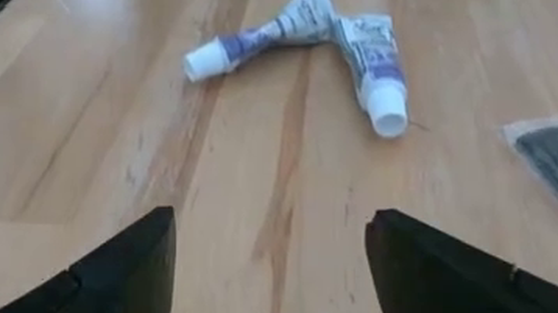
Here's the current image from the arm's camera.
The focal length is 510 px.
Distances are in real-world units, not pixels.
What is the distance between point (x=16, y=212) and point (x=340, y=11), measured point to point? About 22.8 centimetres apart.
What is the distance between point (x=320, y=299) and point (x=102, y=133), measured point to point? About 13.9 centimetres apart.
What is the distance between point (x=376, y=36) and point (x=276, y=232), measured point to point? About 13.3 centimetres apart.
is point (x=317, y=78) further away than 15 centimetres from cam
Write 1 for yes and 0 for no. 1
